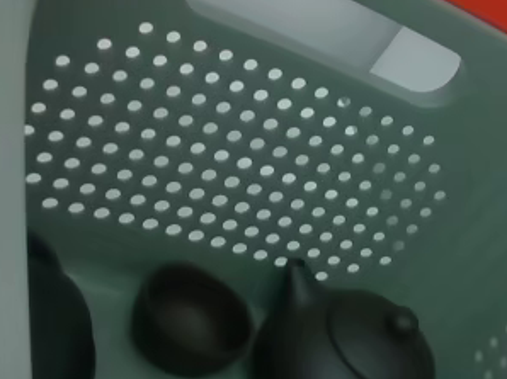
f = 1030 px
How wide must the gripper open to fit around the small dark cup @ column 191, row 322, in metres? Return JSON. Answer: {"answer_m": 0.047}
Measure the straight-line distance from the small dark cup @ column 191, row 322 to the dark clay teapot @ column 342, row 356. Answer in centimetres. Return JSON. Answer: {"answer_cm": 6.3}
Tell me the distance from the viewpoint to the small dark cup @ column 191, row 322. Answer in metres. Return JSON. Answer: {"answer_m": 0.412}
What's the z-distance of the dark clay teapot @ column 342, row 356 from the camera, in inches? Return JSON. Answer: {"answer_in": 15.9}
